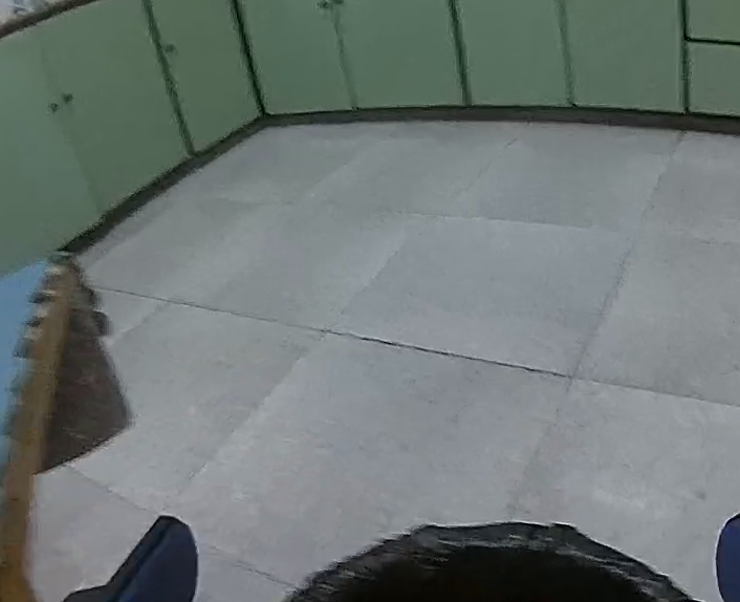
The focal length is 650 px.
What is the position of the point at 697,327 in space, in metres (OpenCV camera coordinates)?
(0.561, 0.042, 1.010)

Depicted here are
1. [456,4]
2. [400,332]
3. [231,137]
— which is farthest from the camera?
[231,137]

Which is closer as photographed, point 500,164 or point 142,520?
point 142,520

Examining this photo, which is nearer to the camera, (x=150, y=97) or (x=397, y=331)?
(x=397, y=331)

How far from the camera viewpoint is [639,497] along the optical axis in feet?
2.50

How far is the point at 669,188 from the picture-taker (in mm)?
1464

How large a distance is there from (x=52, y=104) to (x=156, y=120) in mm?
443

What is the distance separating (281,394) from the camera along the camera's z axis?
44.33 inches

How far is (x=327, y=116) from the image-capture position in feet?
8.28

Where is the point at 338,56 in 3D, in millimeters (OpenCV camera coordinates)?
(-138, -917, 2307)

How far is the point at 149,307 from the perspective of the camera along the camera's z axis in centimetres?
153.4

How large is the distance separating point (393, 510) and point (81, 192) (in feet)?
5.37

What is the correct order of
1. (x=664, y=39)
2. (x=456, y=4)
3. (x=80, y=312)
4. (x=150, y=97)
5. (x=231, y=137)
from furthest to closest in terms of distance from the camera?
(x=231, y=137) > (x=150, y=97) > (x=456, y=4) > (x=664, y=39) > (x=80, y=312)

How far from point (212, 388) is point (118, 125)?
51.18 inches

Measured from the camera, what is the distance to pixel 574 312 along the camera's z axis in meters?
1.13

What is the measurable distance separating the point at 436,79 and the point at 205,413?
4.909ft

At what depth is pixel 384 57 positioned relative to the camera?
220.2 cm

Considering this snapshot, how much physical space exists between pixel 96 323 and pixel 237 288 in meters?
0.92

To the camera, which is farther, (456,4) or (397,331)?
(456,4)

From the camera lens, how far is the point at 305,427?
1039 millimetres

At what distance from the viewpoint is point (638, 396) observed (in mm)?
913

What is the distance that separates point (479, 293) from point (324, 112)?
1.50 m

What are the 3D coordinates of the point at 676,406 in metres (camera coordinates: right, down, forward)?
(0.454, 0.156, 0.875)
